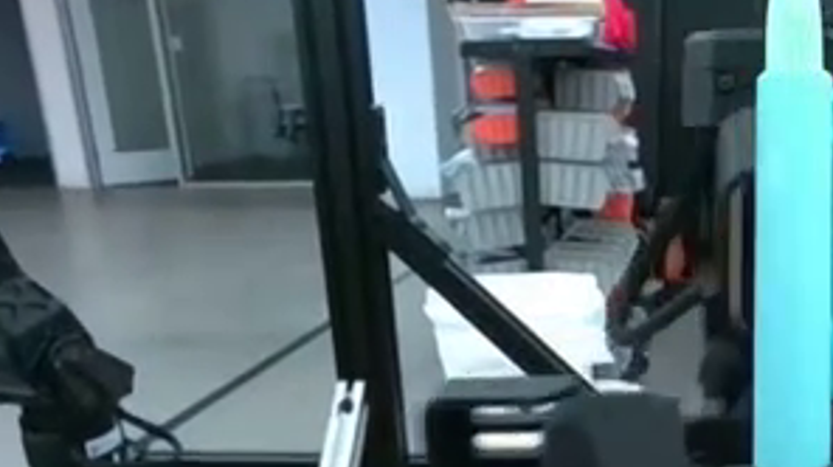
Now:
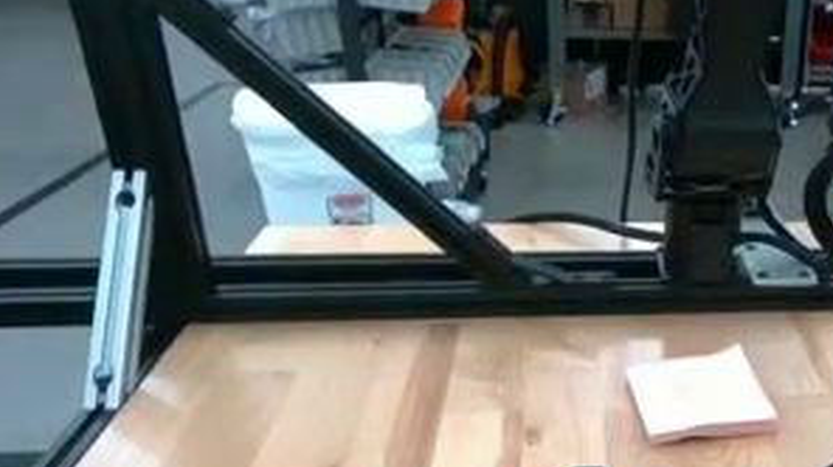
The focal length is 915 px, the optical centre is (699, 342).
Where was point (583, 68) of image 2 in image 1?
hidden
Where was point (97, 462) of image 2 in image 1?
out of view
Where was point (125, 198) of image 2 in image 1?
[345, 406]
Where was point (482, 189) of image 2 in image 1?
[644, 370]
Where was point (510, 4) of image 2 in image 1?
[675, 195]
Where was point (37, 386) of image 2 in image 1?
out of view
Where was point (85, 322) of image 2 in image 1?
out of view
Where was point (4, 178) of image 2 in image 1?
[230, 355]
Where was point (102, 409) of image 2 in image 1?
out of view
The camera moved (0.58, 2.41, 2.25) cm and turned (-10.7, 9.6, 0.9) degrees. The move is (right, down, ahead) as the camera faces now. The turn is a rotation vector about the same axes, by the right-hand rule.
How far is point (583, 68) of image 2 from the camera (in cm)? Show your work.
Same point in image 1: hidden, so can't triangulate
Depth ≈ 404.1 cm
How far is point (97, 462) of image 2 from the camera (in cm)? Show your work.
Same point in image 1: out of view, so can't triangulate
Depth ≈ 47.0 cm
